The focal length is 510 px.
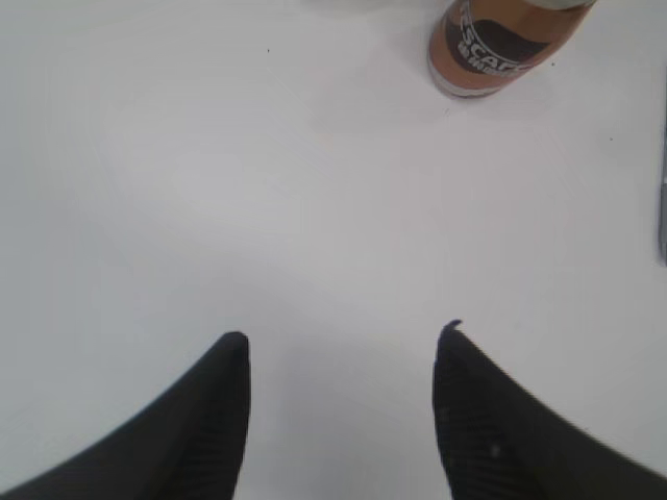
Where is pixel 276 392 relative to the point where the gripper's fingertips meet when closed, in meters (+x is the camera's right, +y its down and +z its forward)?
(-0.036, 0.062, 0.181)

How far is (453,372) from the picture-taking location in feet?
0.337

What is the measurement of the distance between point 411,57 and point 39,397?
0.958ft

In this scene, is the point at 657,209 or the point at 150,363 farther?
the point at 657,209

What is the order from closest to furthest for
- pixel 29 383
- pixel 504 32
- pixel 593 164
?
pixel 504 32, pixel 29 383, pixel 593 164

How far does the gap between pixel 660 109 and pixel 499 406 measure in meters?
0.341

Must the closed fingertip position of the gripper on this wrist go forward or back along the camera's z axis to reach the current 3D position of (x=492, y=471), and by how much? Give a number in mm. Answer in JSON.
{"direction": "back", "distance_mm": 37}

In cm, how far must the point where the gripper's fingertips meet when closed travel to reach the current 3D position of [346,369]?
19.5

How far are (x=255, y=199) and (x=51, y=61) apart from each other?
0.446 ft

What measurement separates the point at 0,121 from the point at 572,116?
13.52 inches

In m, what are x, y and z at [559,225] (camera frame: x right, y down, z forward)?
(0.146, -0.005, 0.333)

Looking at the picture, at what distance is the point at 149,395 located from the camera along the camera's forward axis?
0.958 ft

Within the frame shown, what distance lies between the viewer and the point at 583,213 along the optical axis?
0.336 metres

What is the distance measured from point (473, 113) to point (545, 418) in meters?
0.272

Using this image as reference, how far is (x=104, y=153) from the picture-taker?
0.293 meters

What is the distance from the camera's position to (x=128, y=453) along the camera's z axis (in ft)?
0.235

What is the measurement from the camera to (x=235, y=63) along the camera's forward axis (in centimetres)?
30.6

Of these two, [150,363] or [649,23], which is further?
[649,23]

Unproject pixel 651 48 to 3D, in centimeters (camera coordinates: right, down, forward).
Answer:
(21.3, -12.4, 34.6)

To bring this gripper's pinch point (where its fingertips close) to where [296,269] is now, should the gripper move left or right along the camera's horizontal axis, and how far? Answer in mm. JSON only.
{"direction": "left", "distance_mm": 24}

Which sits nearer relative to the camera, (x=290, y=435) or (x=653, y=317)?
(x=290, y=435)

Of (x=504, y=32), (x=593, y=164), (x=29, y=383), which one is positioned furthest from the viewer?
(x=593, y=164)

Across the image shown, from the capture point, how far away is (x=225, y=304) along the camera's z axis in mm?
300

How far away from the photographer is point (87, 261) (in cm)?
28.9

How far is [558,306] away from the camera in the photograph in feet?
1.084

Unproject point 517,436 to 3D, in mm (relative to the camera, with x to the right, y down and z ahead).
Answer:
(27, 30, 77)

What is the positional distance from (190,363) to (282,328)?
2.20 inches
